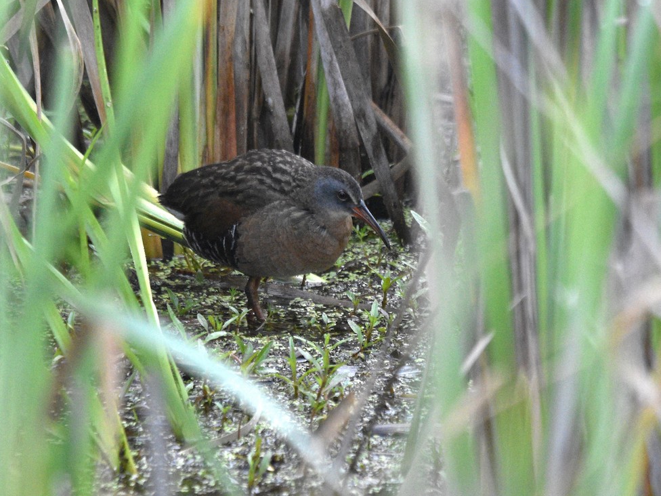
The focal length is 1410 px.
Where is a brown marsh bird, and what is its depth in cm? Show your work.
Pixel: (268, 217)
Opposite edges: (161, 202), (377, 223)
Size in pixels = √((377 − 161)² + (223 − 202)²) = 217 px
Real size ≈ 17.0 cm
Distance from the camera = focal length × real size ÷ size in pixels = 1410 × 17.0 ÷ 217 = 110.5 cm
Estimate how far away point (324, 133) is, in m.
1.20
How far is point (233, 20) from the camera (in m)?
1.09
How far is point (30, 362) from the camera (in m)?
0.58
